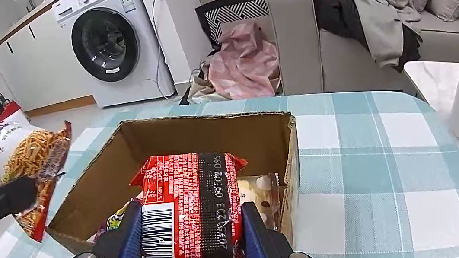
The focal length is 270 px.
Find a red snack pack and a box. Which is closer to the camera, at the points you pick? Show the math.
Red snack pack: pixel (192, 211), depth ≈ 11.1 cm
Box: pixel (264, 138), depth ≈ 22.2 cm
Compare the depths: 11.1 < 22.2
Closer: red snack pack
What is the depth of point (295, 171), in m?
0.18
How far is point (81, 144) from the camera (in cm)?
49.5
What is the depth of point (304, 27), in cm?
86.8
